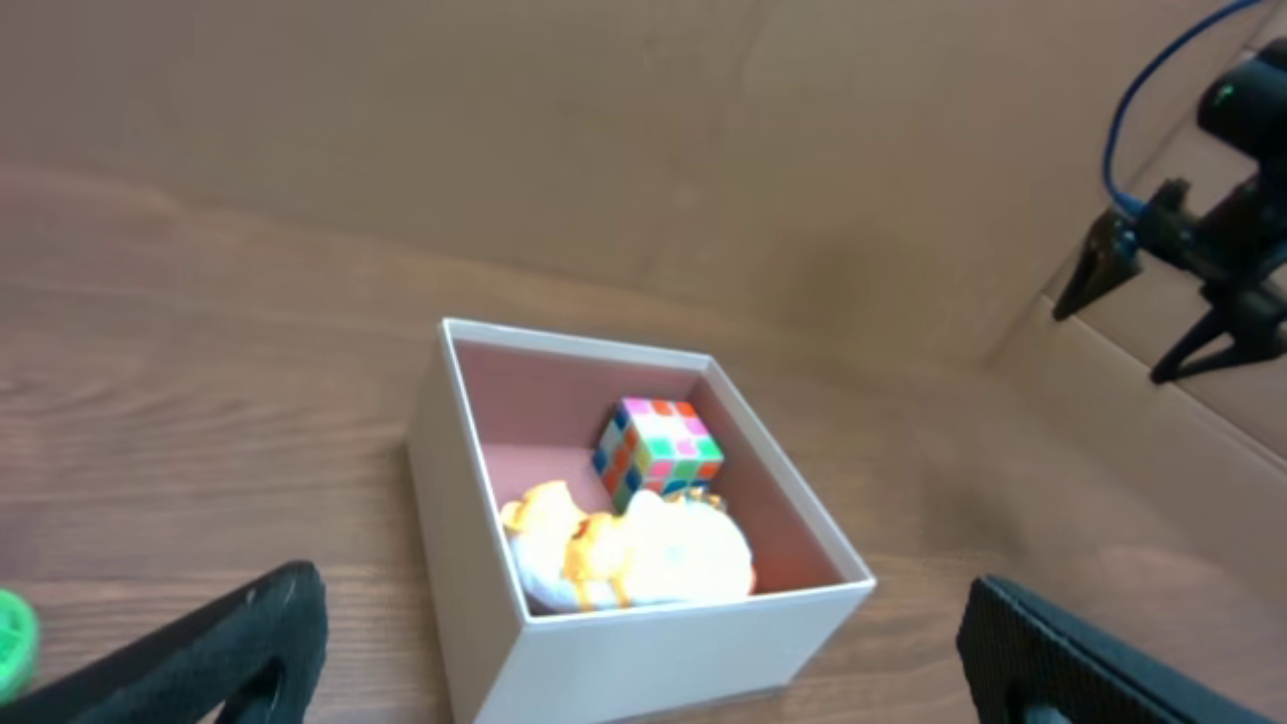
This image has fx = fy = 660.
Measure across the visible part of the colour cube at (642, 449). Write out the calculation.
Real span ≈ 7.9 cm
Endpoints: (594, 464), (706, 431)
Span in the image = sqrt((706 - 594)^2 + (464 - 431)^2) = 117 px
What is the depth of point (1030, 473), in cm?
76.9
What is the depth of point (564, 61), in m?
0.55
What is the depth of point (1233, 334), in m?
0.47
